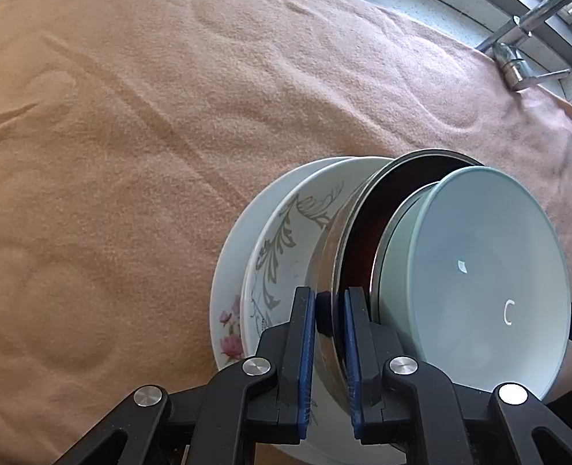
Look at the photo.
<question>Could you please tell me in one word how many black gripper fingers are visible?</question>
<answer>Two</answer>
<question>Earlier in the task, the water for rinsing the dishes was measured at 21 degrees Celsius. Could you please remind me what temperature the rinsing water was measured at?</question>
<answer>21 degrees Celsius</answer>
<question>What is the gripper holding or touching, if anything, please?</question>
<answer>The rim of a dark bowl</answer>
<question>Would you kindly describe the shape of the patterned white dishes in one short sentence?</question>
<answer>The patterned white dishes are round.</answer>
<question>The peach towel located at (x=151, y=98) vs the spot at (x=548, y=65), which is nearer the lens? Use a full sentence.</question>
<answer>For the peach towel located at (x=151, y=98) versus the spot at (x=548, y=65), closer to the camera is the peach towel located at (x=151, y=98).</answer>
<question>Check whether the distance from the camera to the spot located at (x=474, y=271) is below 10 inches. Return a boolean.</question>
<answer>True</answer>
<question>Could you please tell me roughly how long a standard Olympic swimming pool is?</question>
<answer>A standard Olympic swimming pool is 50 metres long.</answer>
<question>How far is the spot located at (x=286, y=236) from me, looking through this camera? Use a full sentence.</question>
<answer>The spot located at (x=286, y=236) sits 7.4 inches from the camera.</answer>
